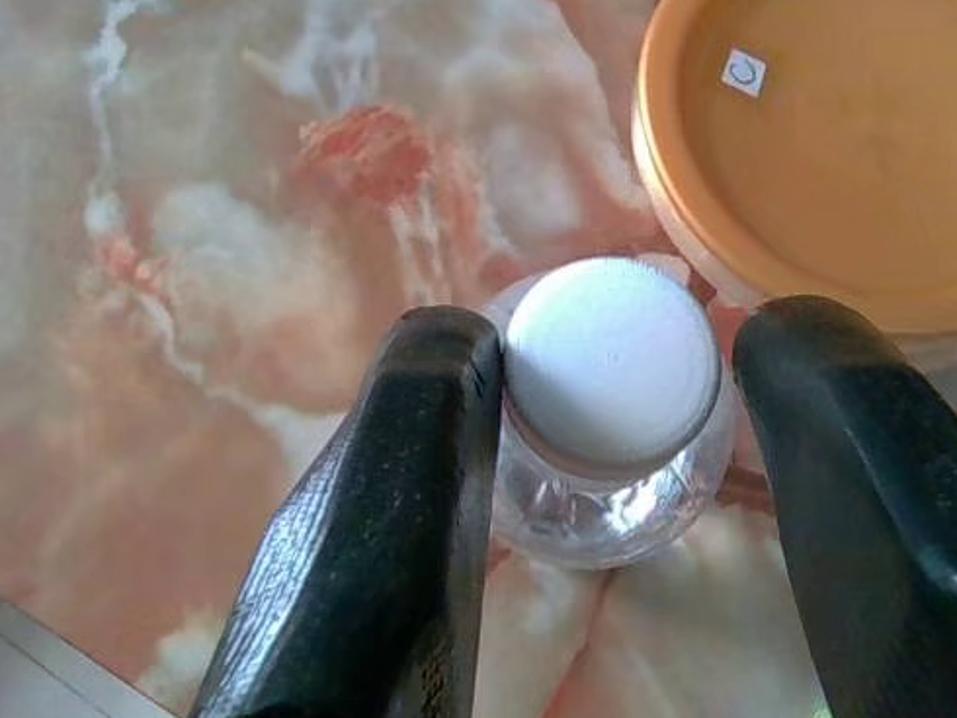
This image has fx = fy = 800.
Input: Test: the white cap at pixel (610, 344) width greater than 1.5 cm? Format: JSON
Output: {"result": true}
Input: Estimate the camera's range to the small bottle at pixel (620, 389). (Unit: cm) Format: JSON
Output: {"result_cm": 9.7}
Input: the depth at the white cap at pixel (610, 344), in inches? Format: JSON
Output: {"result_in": 3.9}
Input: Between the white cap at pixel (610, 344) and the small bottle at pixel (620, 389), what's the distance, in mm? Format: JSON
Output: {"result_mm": 6}
